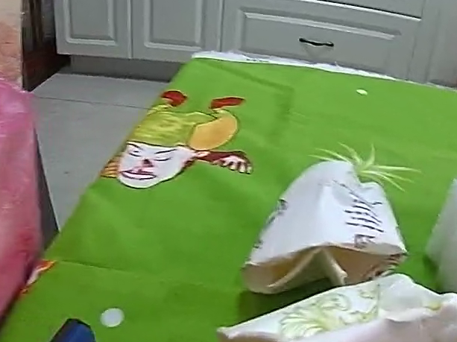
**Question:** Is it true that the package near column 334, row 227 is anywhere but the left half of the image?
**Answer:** Yes.

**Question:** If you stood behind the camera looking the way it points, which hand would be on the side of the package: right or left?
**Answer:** Right.

